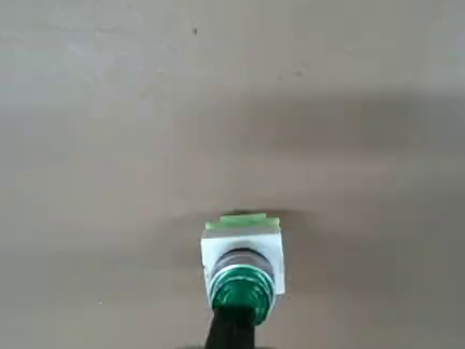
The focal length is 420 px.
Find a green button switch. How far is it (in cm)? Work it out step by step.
Location: (243, 273)
Edge pixels: (212, 278), (274, 303)
Apparent span = √((274 - 212)² + (303 - 278)²) = 67 px
True span ≈ 2.7 cm
Depth = focal length × true span / apparent span = 420 × 2.7 / 67 = 16.9 cm
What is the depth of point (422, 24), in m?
0.208
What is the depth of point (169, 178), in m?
0.225
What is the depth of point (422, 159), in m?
0.224
